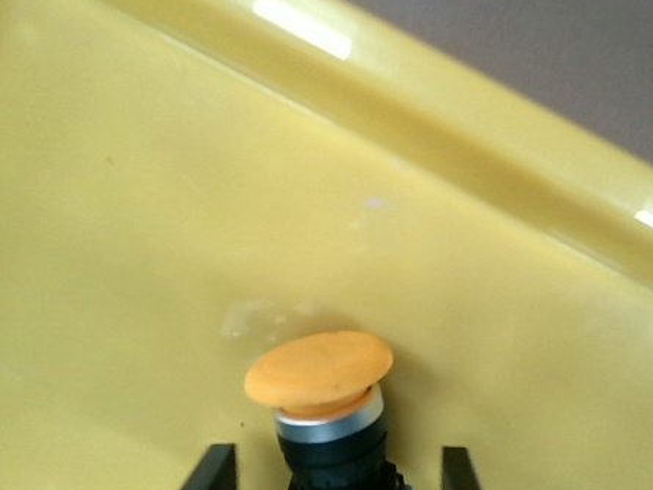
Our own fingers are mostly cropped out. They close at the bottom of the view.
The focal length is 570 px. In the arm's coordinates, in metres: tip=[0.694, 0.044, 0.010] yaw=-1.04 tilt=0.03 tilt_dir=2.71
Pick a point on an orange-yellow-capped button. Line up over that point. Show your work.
Orange-yellow-capped button: pixel (325, 407)
Spot straight below the gripper: (341, 474)
Gap right in the picture ≈ -0.003 m
Gap up in the picture ≈ 0.026 m
Picture right, in the arm's axes = (cos(yaw), sin(yaw)) = (cos(-1.04), sin(-1.04)) = (0.506, -0.862)
Picture up, in the arm's axes = (-sin(yaw), cos(yaw)) = (0.862, 0.506)
Move = gap right × picture right + gap up × picture up = -0.003 × (0.506, -0.862) + 0.026 × (0.862, 0.506) = (0.021, 0.016) m
Target = tip + move = (0.694, 0.044) + (0.021, 0.016) = (0.715, 0.060) m
Distance to move = √(0.021² + 0.016²) = 0.026 m
Lined up already (within 0.02 m)? 0.026 ≥ 0.02, so no
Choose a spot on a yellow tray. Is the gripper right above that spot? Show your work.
Yellow tray: pixel (126, 207)
Spot straight below the gripper: (341, 474)
Gap right in the picture ≈ -0.062 m
Gap up in the picture ≈ 0.077 m
Picture right, in the arm's axes = (cos(yaw), sin(yaw)) = (cos(-1.04), sin(-1.04)) = (0.506, -0.862)
Picture up, in the arm's axes = (-sin(yaw), cos(yaw)) = (0.862, 0.506)
Move = gap right × picture right + gap up × picture up = -0.062 × (0.506, -0.862) + 0.077 × (0.862, 0.506) = (0.035, 0.092) m
Target = tip + move = (0.694, 0.044) + (0.035, 0.092) = (0.729, 0.136) m
Distance to move = √(0.035² + 0.092²) = 0.098 m
Lined up (within 0.02 m)? 0.098 ≥ 0.02, so no
